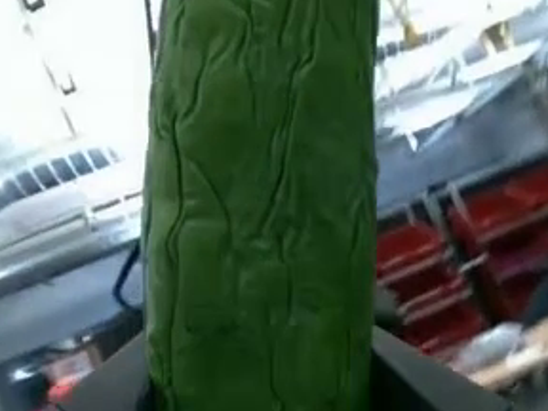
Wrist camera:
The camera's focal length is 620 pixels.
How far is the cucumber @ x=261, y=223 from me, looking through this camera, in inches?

The camera is 3.2 in from the cucumber @ x=261, y=223.

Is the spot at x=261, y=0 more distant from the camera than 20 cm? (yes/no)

no

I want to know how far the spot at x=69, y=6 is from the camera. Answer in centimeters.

That's 300.0 cm.

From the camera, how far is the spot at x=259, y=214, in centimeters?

It's roughly 8.1 cm from the lens.

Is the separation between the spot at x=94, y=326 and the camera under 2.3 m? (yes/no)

no

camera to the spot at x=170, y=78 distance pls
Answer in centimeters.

It's roughly 8.4 cm from the lens.

